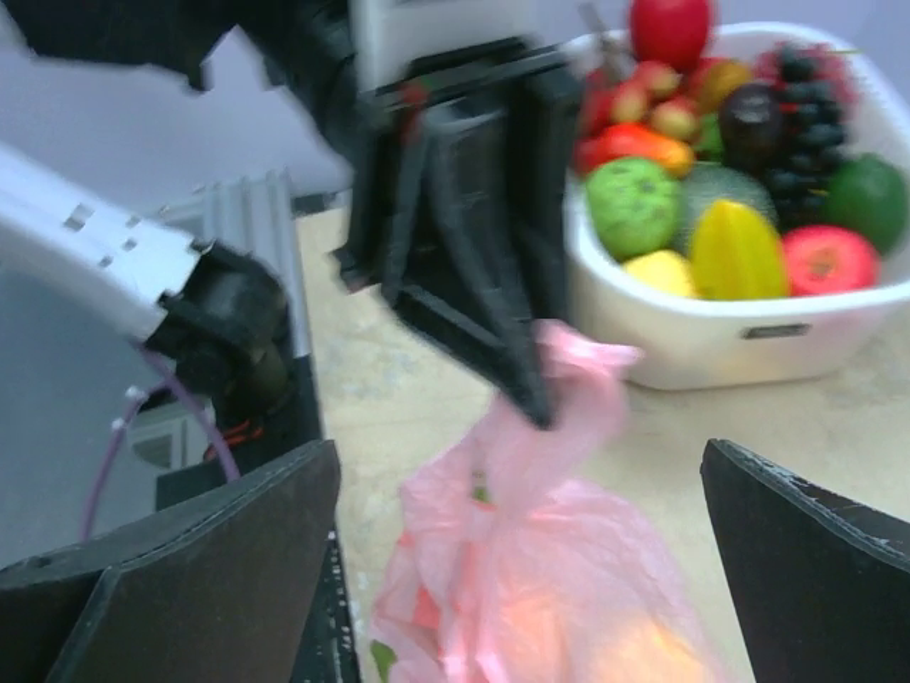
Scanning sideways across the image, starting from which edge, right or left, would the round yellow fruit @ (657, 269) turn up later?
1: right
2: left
2: left
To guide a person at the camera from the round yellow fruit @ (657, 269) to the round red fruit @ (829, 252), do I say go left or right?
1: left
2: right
2: right
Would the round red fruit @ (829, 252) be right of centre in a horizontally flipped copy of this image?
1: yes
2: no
2: no
